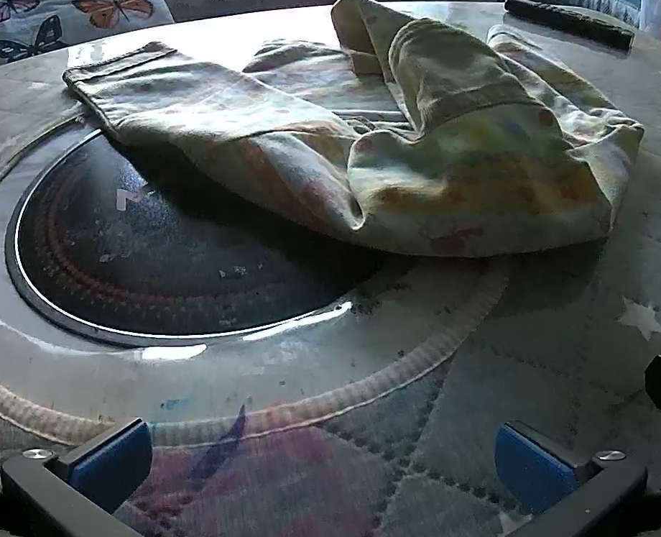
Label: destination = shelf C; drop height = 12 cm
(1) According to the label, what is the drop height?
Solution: 12 cm
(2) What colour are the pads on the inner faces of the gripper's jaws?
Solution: Blue
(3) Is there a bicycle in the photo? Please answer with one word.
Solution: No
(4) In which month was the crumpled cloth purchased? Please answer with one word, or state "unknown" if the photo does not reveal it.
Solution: Unknown
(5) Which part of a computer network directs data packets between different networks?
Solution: The router
(6) How far away does the spot at column 330, row 323 sit from the point where this was shot? [m]
Solution: 0.203 m
(7) Is the spot at column 211, row 13 further back in the scene than the dark round inset at column 177, row 250?
Solution: Yes
